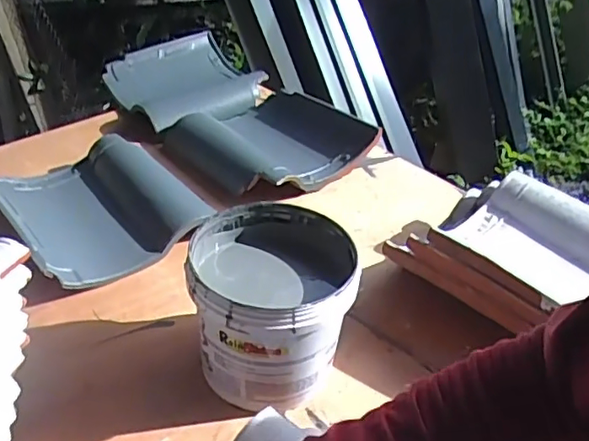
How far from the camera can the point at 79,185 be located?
1.015m

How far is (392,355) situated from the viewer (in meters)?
0.796

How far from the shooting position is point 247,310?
591mm

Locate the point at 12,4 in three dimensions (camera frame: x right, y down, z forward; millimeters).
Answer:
(-900, -689, 1805)

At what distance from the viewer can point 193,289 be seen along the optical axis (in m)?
0.633

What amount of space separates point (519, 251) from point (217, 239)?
47.0 centimetres

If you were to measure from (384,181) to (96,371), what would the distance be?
654 mm

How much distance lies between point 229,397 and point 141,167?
0.504 m

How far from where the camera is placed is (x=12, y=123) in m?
1.991

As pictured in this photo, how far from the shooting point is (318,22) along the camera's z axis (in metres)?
1.467

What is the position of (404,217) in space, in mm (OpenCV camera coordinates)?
(203, -6, 1075)

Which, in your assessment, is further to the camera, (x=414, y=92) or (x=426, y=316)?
(x=414, y=92)

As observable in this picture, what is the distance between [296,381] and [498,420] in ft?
1.027

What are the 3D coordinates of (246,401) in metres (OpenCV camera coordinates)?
(-0.057, 0.214, 0.685)

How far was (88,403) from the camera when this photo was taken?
2.440ft

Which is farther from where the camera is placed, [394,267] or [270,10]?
[270,10]

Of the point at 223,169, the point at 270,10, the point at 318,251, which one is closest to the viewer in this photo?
the point at 318,251

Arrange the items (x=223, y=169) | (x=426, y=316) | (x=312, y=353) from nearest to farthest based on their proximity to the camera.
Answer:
(x=312, y=353) < (x=426, y=316) < (x=223, y=169)

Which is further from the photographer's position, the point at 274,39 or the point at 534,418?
the point at 274,39

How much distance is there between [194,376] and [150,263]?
231mm

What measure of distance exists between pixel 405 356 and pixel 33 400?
1.611ft

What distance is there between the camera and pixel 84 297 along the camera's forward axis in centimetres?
82.7

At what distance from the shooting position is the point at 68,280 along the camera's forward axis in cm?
82.4
